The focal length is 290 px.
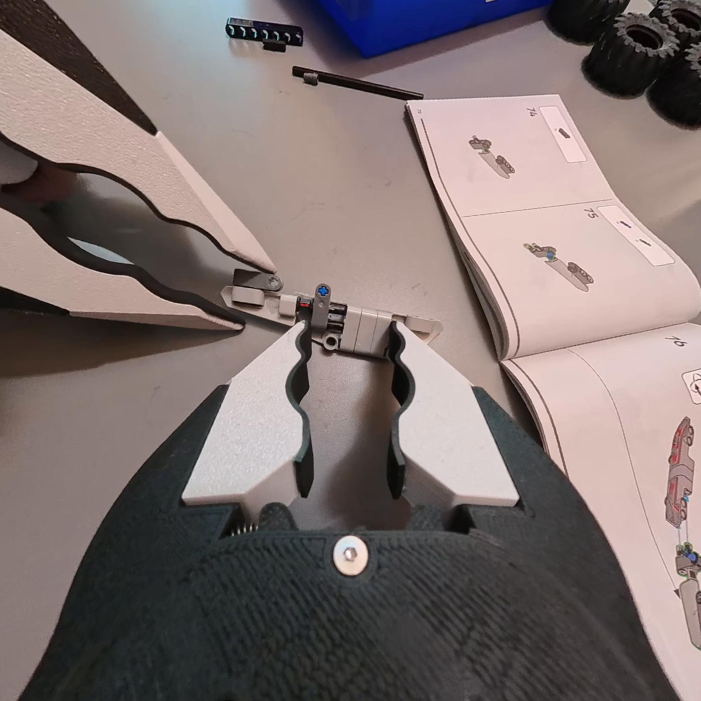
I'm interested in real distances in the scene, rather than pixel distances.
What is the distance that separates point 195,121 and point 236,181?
55mm

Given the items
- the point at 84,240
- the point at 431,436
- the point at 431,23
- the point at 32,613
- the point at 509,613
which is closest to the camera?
the point at 509,613

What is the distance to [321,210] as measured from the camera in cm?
18.0

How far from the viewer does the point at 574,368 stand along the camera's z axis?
0.153 metres

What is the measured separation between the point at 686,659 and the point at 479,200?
0.807 feet

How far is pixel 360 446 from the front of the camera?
143 mm

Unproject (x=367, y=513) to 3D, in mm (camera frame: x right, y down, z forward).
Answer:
(8, 74, 134)

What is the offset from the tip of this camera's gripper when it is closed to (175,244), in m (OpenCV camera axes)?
(-0.098, -0.045, 0.012)

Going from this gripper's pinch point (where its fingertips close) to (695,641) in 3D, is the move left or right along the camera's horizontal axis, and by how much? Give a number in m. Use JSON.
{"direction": "right", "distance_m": 0.152}

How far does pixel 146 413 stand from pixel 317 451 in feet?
0.268

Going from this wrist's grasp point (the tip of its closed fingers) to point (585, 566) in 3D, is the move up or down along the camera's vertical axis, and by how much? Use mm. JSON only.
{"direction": "down", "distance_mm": 52}

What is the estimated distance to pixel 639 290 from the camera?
166 millimetres

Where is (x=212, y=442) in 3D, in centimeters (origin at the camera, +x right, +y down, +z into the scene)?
(-3.4, 2.3, 7.4)

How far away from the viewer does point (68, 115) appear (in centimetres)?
9.0

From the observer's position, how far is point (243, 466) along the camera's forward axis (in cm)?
6.8

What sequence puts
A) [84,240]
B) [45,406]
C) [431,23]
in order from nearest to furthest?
[45,406], [84,240], [431,23]

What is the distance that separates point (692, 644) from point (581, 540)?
0.160m

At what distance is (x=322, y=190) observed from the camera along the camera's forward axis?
18.5 centimetres

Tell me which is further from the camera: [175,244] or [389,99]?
[389,99]

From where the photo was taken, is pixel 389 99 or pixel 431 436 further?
pixel 389 99

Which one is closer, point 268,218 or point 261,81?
point 268,218

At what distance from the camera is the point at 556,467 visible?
68 mm

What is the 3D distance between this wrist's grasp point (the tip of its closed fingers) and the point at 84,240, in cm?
15.2

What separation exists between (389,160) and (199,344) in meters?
0.168

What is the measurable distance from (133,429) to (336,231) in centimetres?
14.8

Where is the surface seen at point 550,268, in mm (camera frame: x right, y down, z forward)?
(113, -46, 167)

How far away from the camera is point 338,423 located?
0.475 feet
